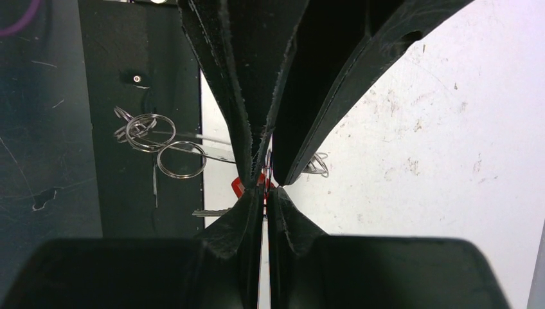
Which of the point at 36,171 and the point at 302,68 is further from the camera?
the point at 36,171

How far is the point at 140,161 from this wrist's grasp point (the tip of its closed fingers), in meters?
0.27

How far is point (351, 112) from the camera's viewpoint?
0.43m

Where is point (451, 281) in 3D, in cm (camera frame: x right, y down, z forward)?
(2.0, 1.4, 3.0)

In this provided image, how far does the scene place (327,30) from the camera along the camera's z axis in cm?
7.3

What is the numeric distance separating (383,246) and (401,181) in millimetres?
493

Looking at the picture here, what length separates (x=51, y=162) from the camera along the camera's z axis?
342 mm

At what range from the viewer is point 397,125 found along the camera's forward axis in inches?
17.87

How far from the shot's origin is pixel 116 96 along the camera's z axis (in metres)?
0.34

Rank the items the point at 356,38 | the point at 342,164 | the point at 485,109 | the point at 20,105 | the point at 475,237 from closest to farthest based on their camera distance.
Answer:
the point at 356,38 → the point at 20,105 → the point at 342,164 → the point at 485,109 → the point at 475,237

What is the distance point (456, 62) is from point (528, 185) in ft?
1.04

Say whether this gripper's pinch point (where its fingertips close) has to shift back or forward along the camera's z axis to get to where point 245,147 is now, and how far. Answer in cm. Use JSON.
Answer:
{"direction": "back", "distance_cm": 4.9}

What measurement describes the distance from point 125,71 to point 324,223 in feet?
1.18

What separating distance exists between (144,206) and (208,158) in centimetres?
10.7

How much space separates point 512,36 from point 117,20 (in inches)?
24.46

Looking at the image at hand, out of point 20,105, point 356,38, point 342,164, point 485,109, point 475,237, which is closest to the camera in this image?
point 356,38

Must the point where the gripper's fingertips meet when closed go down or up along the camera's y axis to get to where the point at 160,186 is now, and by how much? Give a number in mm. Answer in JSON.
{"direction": "down", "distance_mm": 25}

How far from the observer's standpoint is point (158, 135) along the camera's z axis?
36.4 cm

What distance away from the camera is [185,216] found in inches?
15.48

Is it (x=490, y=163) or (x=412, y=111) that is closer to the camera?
(x=412, y=111)

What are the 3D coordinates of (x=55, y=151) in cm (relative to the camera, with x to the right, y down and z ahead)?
(-26.5, -0.3, 34.0)

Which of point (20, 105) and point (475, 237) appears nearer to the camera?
point (20, 105)

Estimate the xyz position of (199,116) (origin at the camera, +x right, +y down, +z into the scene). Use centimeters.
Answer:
(-9.5, -5.0, 37.3)

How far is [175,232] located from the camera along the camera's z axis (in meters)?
0.39

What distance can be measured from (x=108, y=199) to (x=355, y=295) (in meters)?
0.40

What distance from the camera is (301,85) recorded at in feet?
0.29

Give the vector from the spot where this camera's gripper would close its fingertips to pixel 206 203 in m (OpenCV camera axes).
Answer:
(-0.088, 0.052, 0.249)
